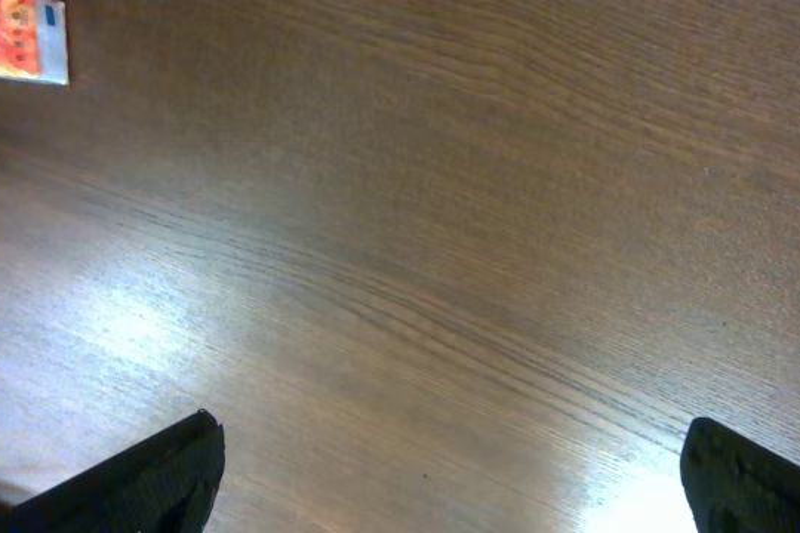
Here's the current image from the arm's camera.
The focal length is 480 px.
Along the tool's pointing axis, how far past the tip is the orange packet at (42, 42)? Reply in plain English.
The gripper's remaining advance to be level with the orange packet at (42, 42) is 10.6 in.
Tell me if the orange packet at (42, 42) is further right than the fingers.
no
